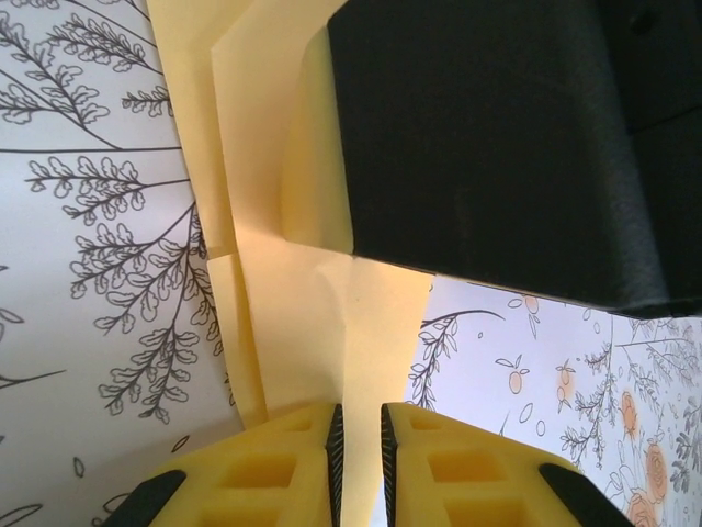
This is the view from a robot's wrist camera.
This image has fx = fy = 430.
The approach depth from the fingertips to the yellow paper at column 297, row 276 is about 2.0 cm.
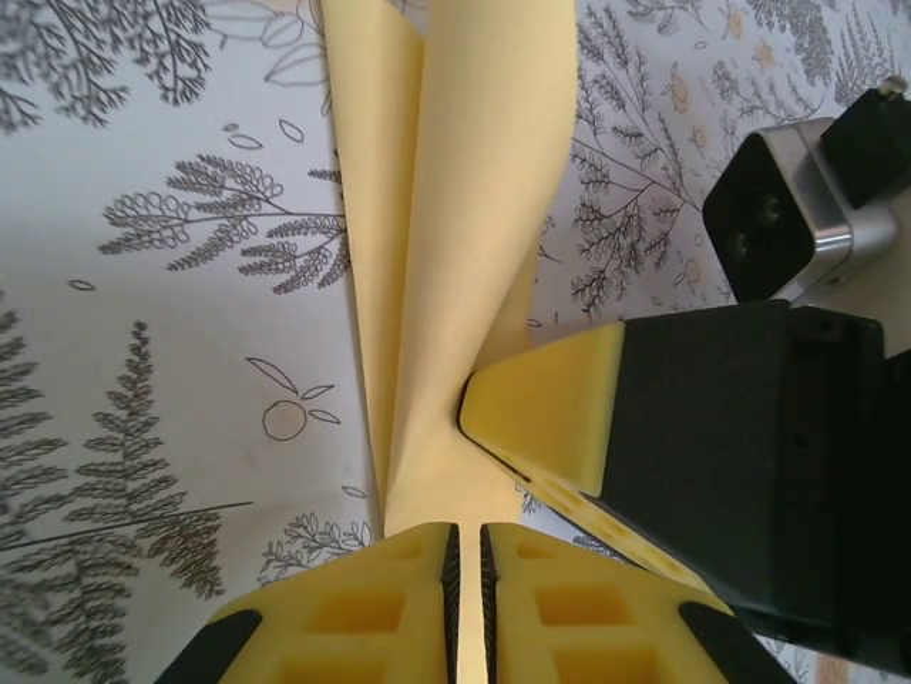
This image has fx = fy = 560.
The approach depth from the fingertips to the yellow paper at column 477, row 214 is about 4.8 cm.
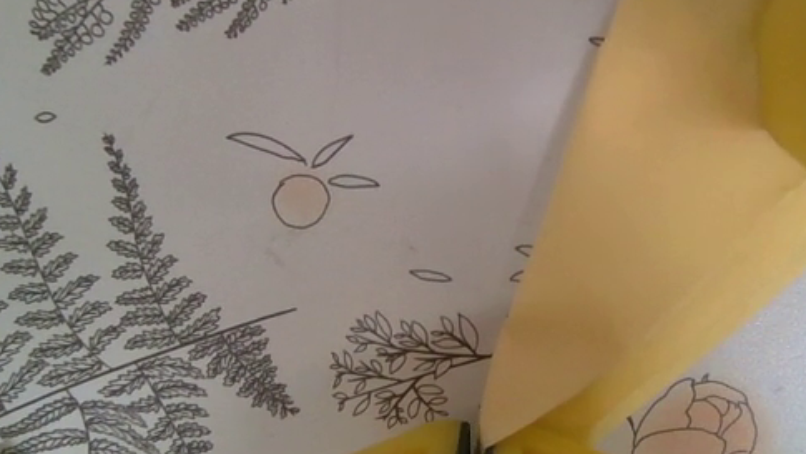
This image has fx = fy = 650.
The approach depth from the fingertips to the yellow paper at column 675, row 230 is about 0.6 cm.
